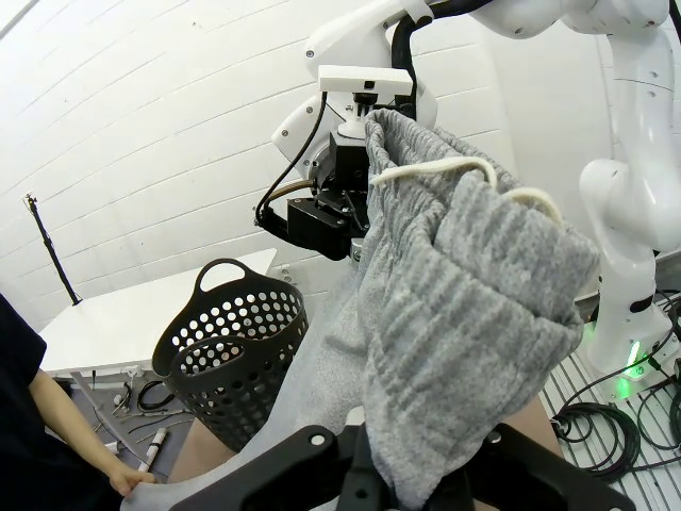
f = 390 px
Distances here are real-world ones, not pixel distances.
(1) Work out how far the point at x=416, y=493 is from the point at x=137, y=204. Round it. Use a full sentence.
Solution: Taking depth into account, the point at x=416, y=493 and the point at x=137, y=204 are 2.01 meters apart.
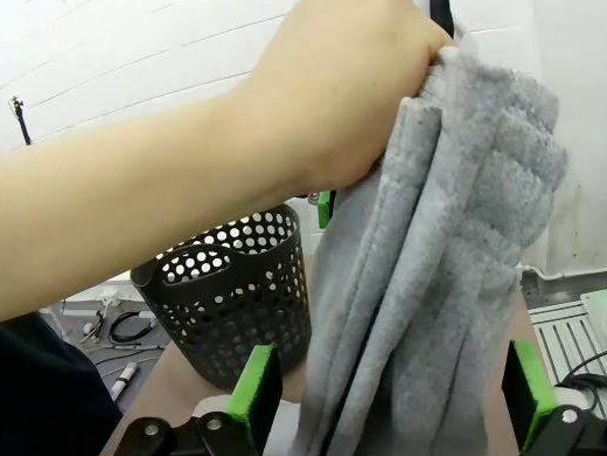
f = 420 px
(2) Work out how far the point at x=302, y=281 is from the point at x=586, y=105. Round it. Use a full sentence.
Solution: Taking depth into account, the point at x=302, y=281 and the point at x=586, y=105 are 1.58 meters apart.
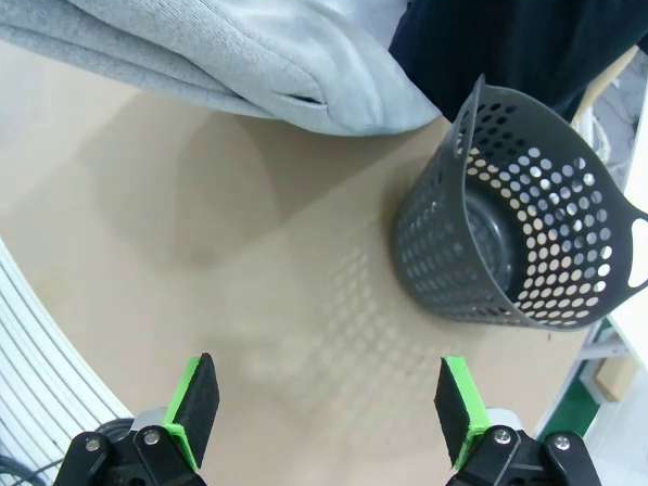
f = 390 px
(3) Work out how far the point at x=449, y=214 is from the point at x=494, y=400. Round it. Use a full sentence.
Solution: Taking depth into account, the point at x=449, y=214 and the point at x=494, y=400 are 0.31 meters apart.
